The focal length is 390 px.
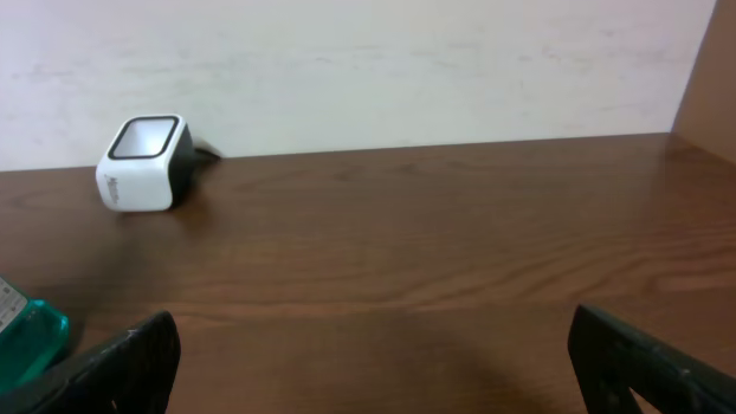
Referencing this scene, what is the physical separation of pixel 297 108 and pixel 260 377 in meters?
0.40

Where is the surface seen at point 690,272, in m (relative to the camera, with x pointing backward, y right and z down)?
(-0.350, 0.297, 0.060)

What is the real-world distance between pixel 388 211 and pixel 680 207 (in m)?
0.34

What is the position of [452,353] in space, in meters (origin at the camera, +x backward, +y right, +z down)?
(-0.285, 0.063, 0.109)

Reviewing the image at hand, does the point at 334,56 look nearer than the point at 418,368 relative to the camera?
No

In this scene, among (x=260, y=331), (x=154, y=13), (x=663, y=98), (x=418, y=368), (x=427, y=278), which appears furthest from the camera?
(x=663, y=98)

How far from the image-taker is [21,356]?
0.853 ft

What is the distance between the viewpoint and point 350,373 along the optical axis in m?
0.27

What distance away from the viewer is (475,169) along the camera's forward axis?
543 millimetres

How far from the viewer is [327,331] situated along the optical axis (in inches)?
12.01

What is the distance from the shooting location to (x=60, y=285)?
361 mm

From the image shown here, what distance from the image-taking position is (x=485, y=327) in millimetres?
305

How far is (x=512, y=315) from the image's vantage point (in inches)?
12.35

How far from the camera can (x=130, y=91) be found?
0.54 meters

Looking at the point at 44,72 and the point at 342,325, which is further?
the point at 44,72

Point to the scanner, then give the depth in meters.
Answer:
(142, 162), 0.445 meters

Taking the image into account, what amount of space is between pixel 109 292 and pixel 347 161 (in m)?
0.34

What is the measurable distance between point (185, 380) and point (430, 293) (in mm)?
202
